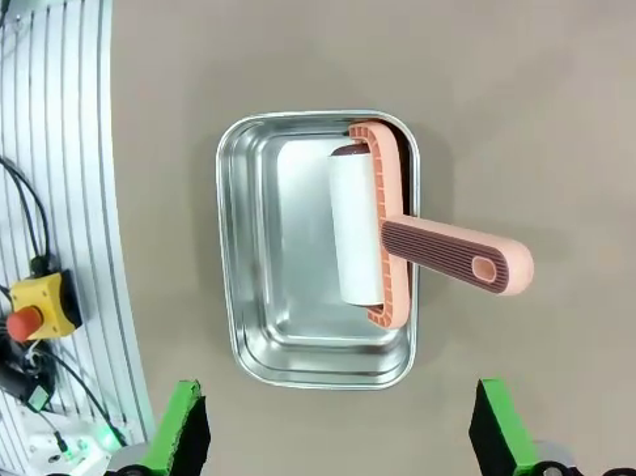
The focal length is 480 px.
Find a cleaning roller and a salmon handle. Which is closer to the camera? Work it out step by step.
Cleaning roller: pixel (352, 225), depth ≈ 30.2 cm
Salmon handle: pixel (454, 253), depth ≈ 22.0 cm
Compare the depths: 22.0 < 30.2
Answer: salmon handle
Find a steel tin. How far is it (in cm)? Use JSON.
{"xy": [270, 260], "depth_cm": 35.7}
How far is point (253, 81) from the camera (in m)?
0.326
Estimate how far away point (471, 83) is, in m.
0.310
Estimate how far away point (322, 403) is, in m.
0.393
